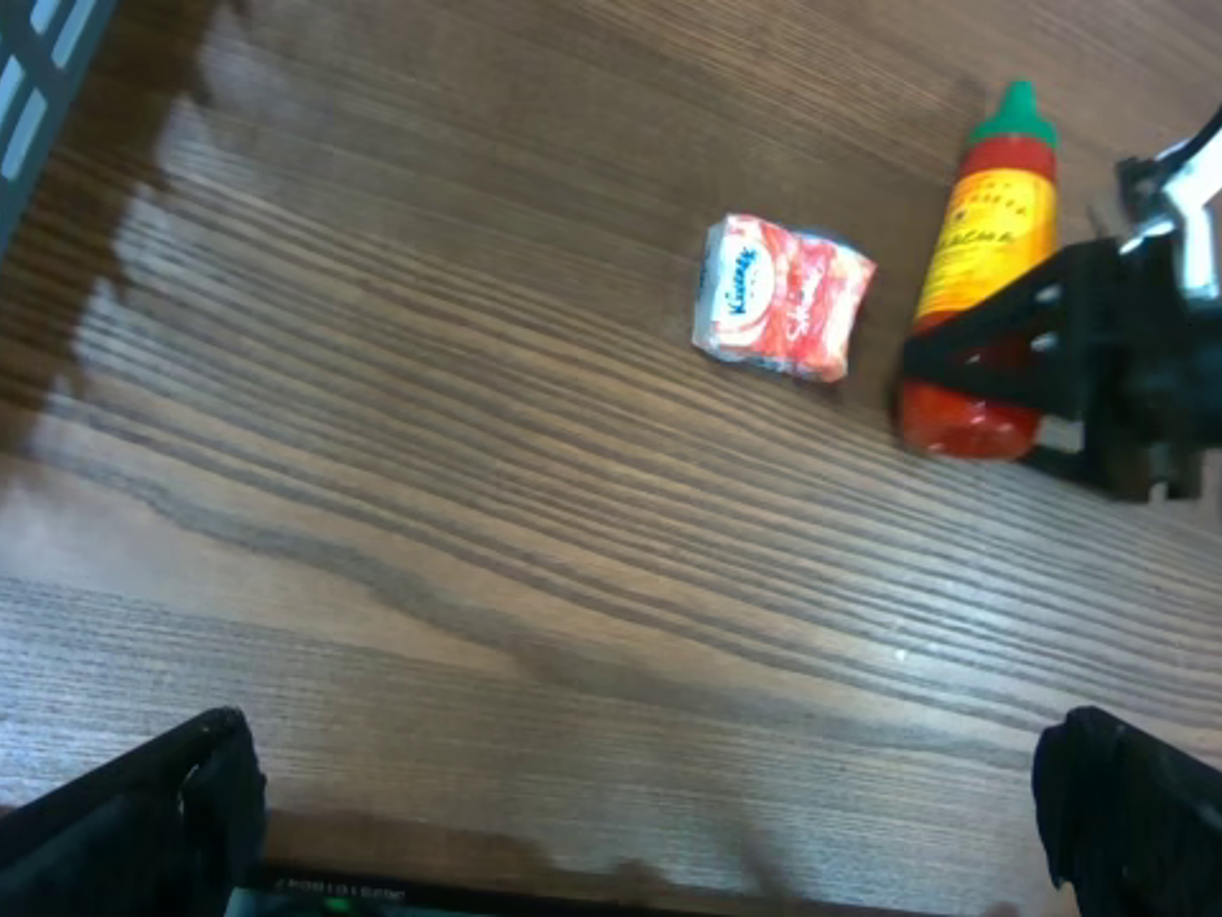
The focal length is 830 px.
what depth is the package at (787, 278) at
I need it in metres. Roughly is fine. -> 0.33
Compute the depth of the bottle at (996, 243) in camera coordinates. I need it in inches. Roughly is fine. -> 14
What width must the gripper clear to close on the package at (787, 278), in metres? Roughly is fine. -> 0.07
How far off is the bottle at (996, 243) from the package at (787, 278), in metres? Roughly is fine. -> 0.09
